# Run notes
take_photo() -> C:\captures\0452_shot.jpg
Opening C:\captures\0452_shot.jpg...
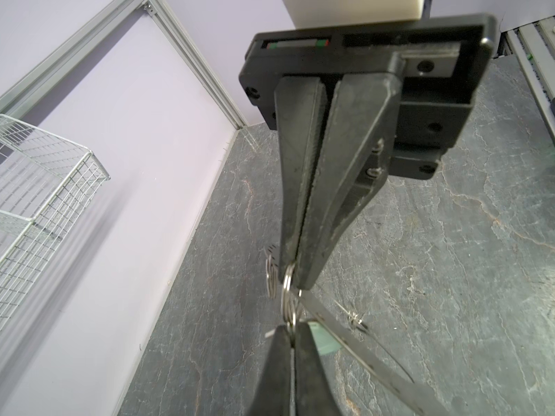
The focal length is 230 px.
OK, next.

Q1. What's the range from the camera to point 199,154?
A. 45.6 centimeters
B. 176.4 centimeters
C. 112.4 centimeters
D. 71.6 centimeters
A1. D. 71.6 centimeters

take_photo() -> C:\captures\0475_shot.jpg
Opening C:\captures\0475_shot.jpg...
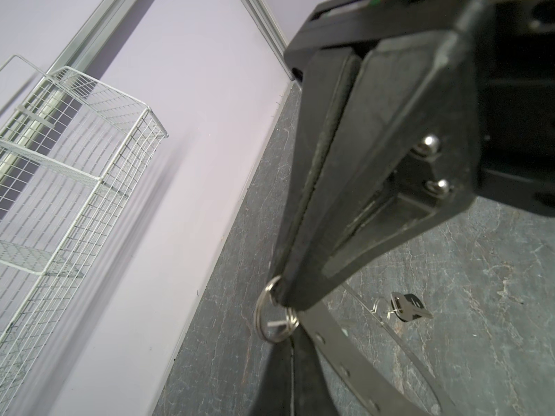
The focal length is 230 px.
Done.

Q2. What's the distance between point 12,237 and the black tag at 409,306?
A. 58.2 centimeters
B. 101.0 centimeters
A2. A. 58.2 centimeters

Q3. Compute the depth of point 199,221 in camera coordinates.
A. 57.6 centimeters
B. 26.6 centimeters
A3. A. 57.6 centimeters

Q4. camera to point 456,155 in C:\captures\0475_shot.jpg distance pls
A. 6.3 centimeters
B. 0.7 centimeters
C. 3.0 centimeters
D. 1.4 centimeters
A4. A. 6.3 centimeters

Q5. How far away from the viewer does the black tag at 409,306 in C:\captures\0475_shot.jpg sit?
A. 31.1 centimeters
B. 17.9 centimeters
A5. A. 31.1 centimeters

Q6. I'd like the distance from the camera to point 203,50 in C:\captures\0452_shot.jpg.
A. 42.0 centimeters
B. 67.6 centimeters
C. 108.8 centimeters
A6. B. 67.6 centimeters

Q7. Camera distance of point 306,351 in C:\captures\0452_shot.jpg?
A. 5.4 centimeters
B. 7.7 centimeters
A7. B. 7.7 centimeters

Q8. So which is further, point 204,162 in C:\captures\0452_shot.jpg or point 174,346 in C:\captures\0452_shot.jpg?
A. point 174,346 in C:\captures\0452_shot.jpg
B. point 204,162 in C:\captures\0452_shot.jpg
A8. B. point 204,162 in C:\captures\0452_shot.jpg

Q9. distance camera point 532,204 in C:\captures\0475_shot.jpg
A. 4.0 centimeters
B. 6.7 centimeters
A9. B. 6.7 centimeters

